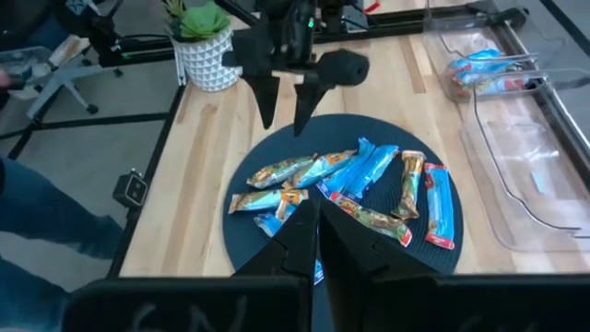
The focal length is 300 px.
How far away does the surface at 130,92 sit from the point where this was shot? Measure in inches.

about 84.7in

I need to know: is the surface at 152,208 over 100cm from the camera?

nope

